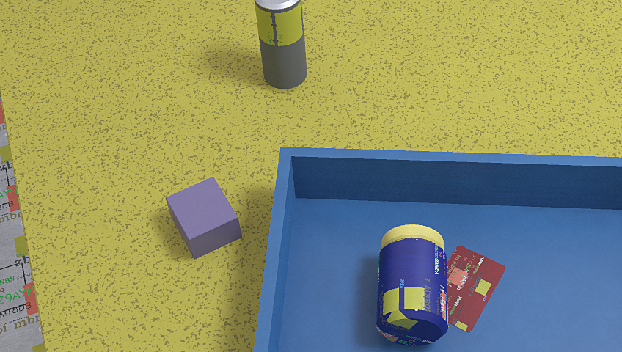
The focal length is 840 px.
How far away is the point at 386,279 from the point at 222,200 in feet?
0.648

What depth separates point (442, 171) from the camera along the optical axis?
2.811ft

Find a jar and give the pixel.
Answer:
(412, 286)

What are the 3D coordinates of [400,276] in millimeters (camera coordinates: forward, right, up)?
(774, 83, -93)

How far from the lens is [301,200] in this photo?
2.990ft

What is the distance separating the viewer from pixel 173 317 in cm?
83.4

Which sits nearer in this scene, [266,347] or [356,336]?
[266,347]

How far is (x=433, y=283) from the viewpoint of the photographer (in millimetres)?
771

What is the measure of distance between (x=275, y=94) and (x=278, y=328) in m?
0.325

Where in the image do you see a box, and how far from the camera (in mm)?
(204, 217), 860 mm

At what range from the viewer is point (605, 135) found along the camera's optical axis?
952 millimetres

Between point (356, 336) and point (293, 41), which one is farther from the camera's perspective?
point (293, 41)

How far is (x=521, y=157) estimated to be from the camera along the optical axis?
84.2 centimetres

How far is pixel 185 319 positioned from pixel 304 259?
5.26 inches

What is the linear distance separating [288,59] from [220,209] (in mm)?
212

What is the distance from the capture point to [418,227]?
2.648 ft

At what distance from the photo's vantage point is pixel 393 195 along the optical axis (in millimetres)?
896

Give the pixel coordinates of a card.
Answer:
(470, 286)

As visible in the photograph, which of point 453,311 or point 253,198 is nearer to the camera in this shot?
point 453,311

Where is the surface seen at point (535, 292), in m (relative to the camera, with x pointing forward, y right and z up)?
(0.829, 0.221, -0.115)
